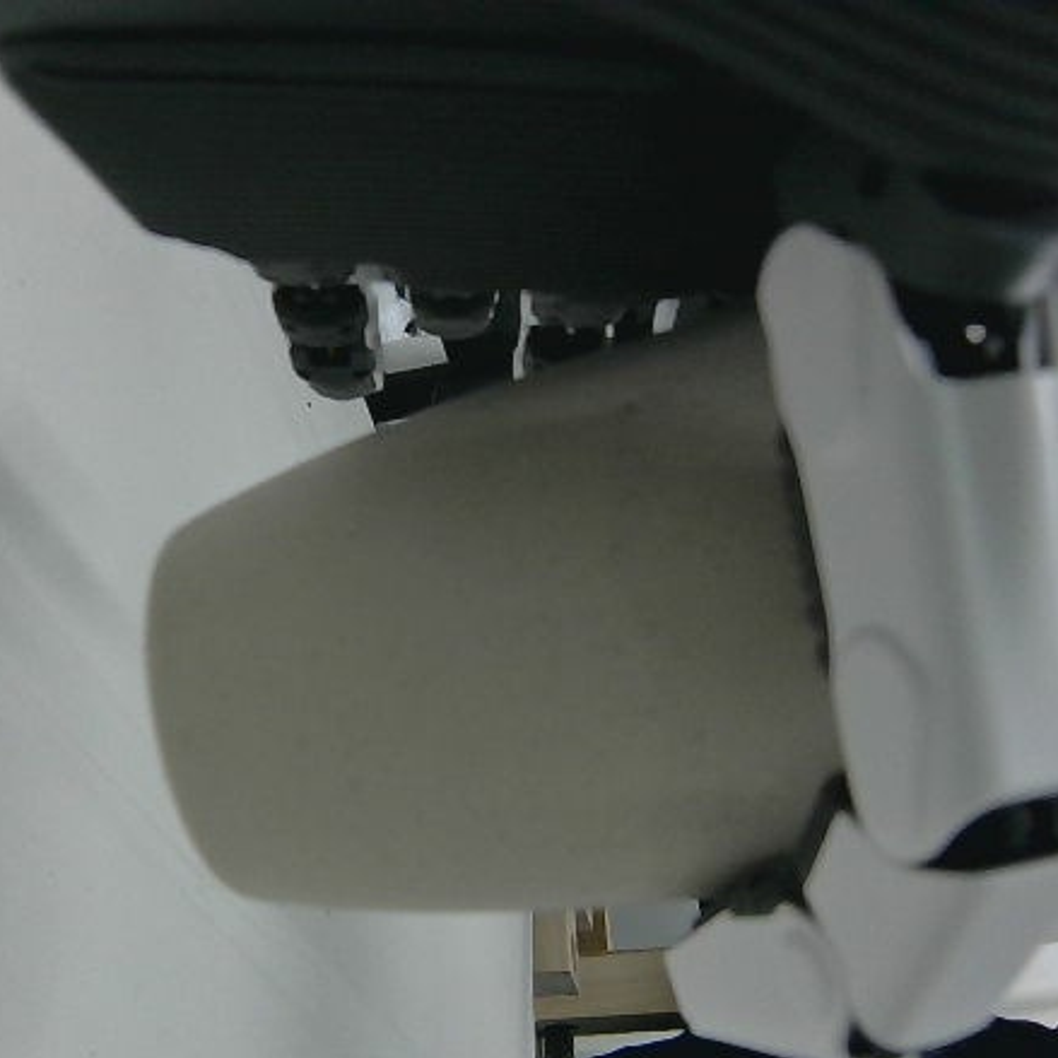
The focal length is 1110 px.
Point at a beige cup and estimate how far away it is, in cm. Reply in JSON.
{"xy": [495, 702], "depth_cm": 10.9}
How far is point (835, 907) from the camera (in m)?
0.09
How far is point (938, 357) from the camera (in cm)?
7.4
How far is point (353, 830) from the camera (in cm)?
11.9
